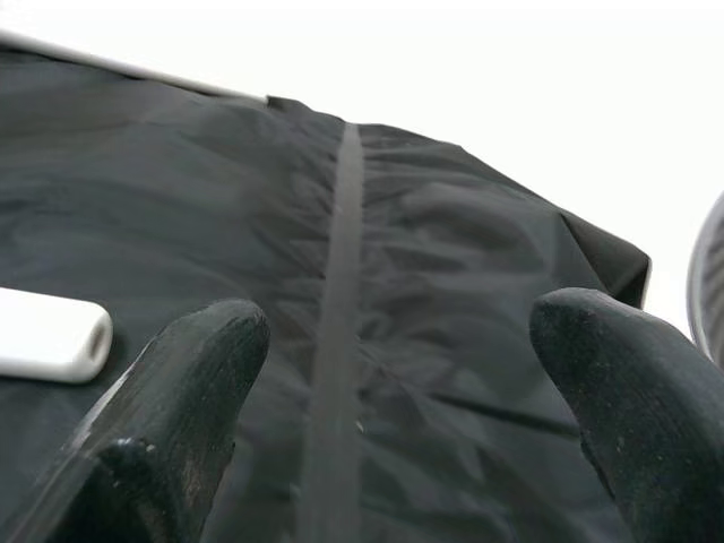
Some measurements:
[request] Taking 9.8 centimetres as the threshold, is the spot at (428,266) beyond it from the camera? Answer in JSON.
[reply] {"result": true}
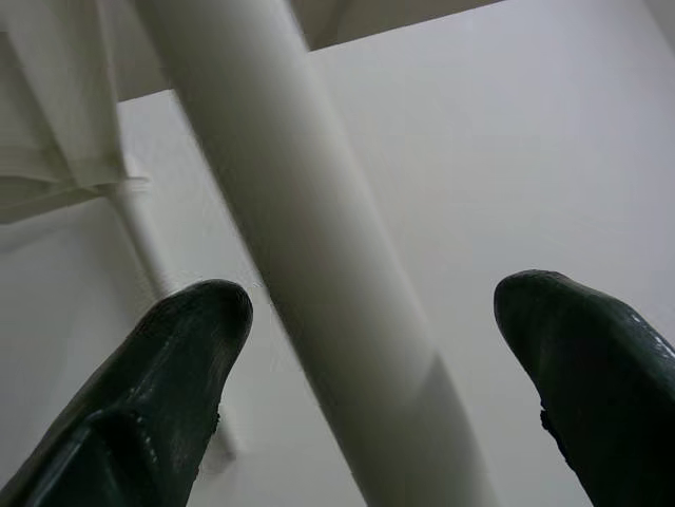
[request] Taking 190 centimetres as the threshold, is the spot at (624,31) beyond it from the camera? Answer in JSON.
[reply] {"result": false}
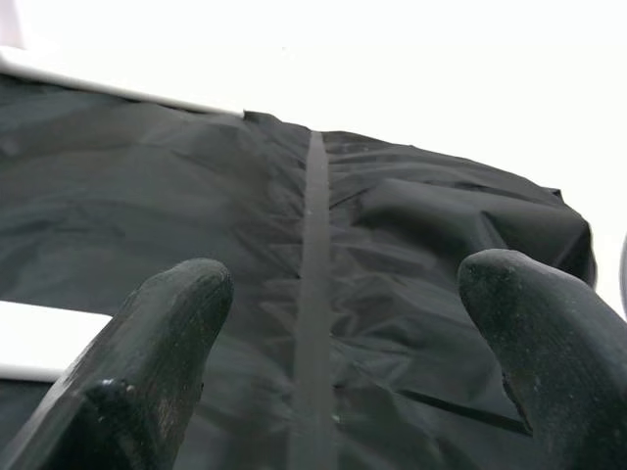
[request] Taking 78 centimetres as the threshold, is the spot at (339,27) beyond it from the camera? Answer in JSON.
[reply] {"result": false}
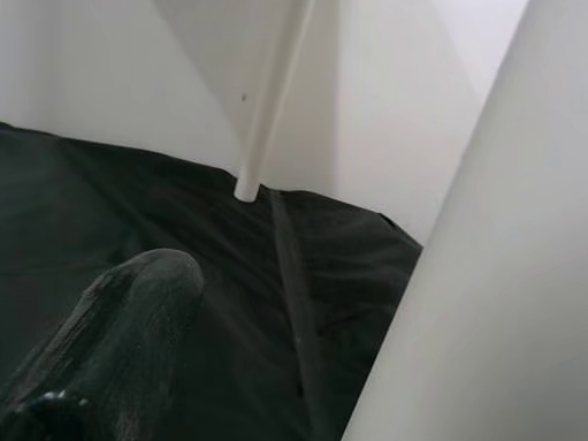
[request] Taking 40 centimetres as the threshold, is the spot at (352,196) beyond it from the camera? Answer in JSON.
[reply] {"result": true}
